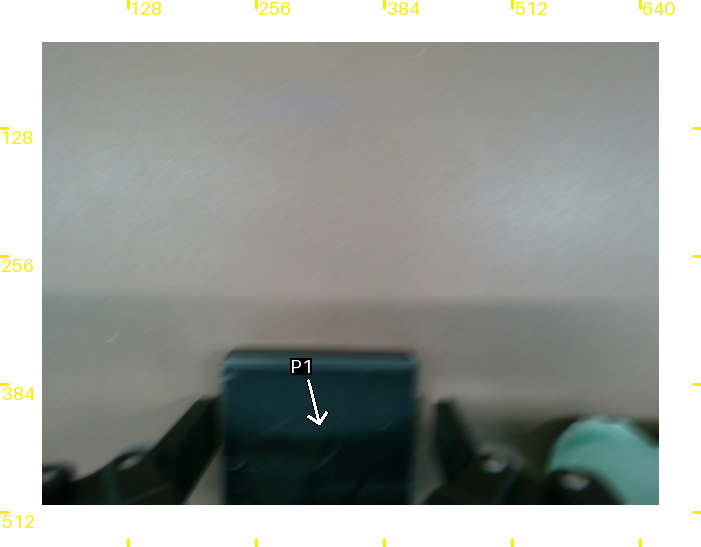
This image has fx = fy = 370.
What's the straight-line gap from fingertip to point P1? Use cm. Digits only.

2.7

